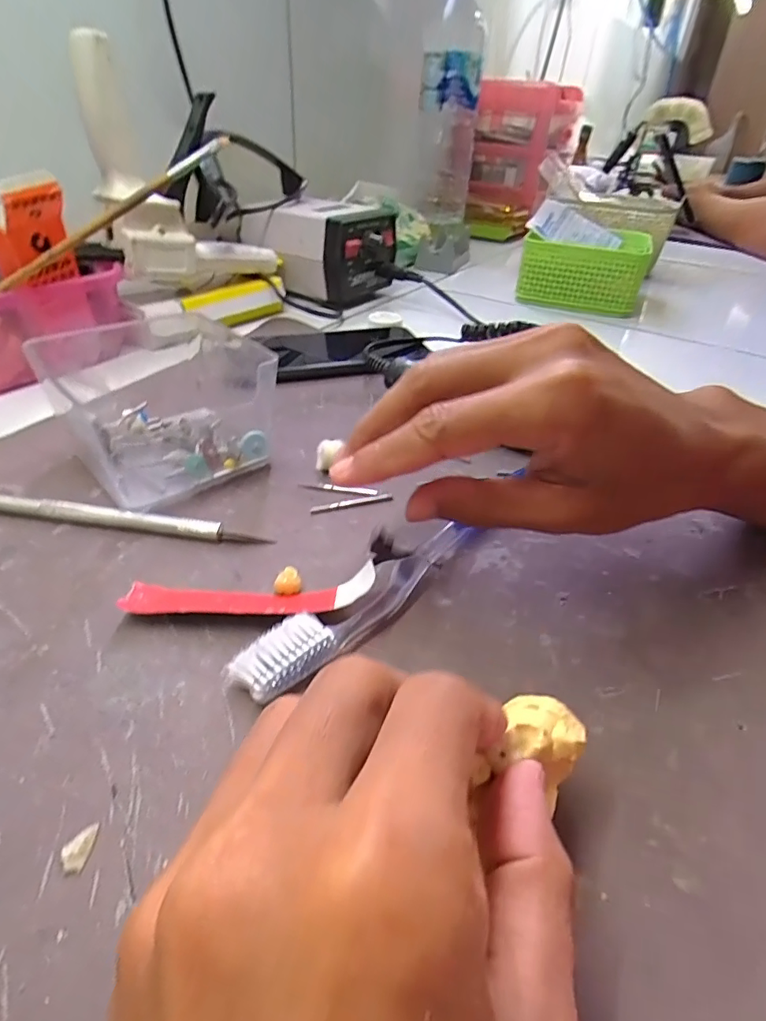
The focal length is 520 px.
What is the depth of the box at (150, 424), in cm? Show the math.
Endpoints: (27, 357), (277, 359)
Real size ≈ 13.5 cm
Apparent size = √((277 - 27)² + (359 - 357)²) = 250 px
Depth = focal length × real size / apparent size = 520 × 13.5 / 250 = 28.1 cm
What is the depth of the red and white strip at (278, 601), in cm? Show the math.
Endpoints: (124, 613), (409, 553)
Real size ≈ 12.0 cm
Apparent size = √((409 - 124)² + (613 - 553)²) = 291 px
Depth = focal length × real size / apparent size = 520 × 12.0 / 291 = 21.4 cm
